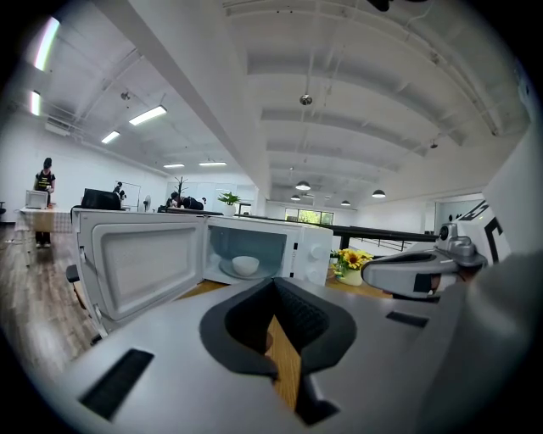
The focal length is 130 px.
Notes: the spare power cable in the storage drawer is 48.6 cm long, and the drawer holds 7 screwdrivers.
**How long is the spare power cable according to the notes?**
The spare power cable is 48.6 cm long.

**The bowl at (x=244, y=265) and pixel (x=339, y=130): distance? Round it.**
415cm

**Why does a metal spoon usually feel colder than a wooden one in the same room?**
Metal conducts heat away from your hand faster than wood does.

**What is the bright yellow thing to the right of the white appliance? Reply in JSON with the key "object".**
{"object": "yellow flowers"}

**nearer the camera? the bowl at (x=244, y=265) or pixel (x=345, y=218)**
the bowl at (x=244, y=265)

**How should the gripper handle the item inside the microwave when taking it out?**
Grip the rim gently, keep level

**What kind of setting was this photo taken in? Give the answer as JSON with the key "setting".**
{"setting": "large indoor room with white walls and ceiling"}

